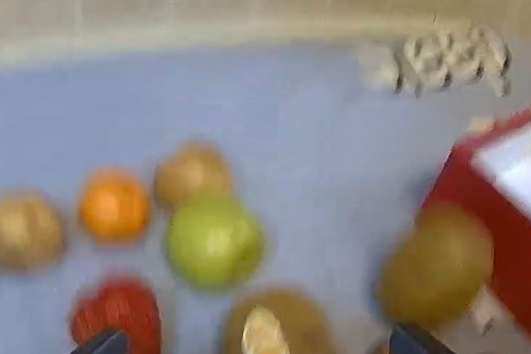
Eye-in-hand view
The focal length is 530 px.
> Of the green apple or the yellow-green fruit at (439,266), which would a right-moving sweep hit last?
The yellow-green fruit
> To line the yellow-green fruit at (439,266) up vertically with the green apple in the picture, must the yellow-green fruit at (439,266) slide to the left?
Yes
